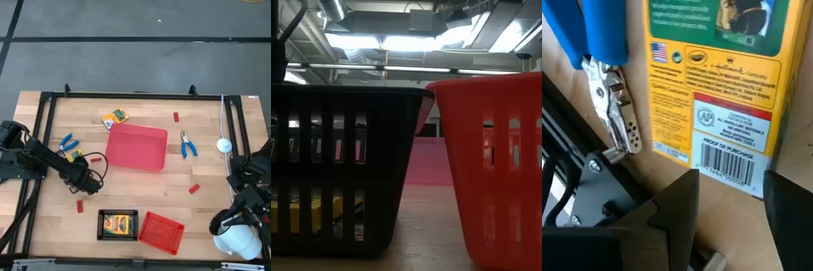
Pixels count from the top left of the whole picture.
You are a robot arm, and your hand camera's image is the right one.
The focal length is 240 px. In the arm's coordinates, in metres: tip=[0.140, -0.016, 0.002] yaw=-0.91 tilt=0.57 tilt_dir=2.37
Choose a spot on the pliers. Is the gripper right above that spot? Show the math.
Pliers: at (604, 61)
Going straight down, the gripper lands at: (735, 174)
Error right in the picture: about -0.083 m
Error up in the picture: about 0.047 m
Picture right, in the arm's axes = (cos(yaw), sin(yaw)) = (cos(-0.91), sin(-0.91)) = (0.614, -0.790)
Picture up, in the arm's axes = (-sin(yaw), cos(yaw)) = (0.790, 0.614)
Move = error right * picture right + error up * picture up = -0.083 * (0.614, -0.790) + 0.047 * (0.790, 0.614) = (-0.014, 0.094) m
New position = tip + move = (0.140, -0.016) + (-0.014, 0.094) = (0.126, 0.078) m
Length of the move = sqrt((-0.014)^2 + 0.094^2) = 0.095 m
Lined up (within 0.02 m)? 0.095 >= 0.02, so no
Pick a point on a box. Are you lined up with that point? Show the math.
Box: at (720, 90)
Going straight down, the gripper lands at: (735, 174)
Error right in the picture: about -0.009 m
Error up in the picture: about 0.039 m
Picture right, in the arm's axes = (cos(yaw), sin(yaw)) = (cos(-0.91), sin(-0.91)) = (0.614, -0.790)
Picture up, in the arm's axes = (-sin(yaw), cos(yaw)) = (0.790, 0.614)
Move = error right * picture right + error up * picture up = -0.009 * (0.614, -0.790) + 0.039 * (0.790, 0.614) = (0.025, 0.031) m
New position = tip + move = (0.140, -0.016) + (0.025, 0.031) = (0.165, 0.015) m
Length of the move = sqrt(0.025^2 + 0.031^2) = 0.040 m
Lined up (within 0.02 m)? 0.040 >= 0.02, so no
